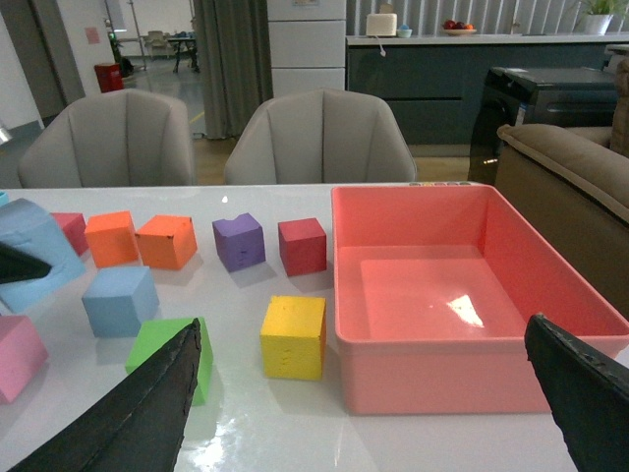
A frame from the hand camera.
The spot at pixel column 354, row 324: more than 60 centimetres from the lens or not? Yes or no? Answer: No
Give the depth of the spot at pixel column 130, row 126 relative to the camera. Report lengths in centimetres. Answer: 108.5 centimetres
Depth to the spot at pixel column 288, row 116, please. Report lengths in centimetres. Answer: 103.2 centimetres
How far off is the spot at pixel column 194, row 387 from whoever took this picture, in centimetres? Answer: 9.5 centimetres
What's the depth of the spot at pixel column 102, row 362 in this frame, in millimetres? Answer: 435 millimetres
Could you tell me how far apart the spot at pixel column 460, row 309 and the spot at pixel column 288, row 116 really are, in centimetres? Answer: 72.2 centimetres
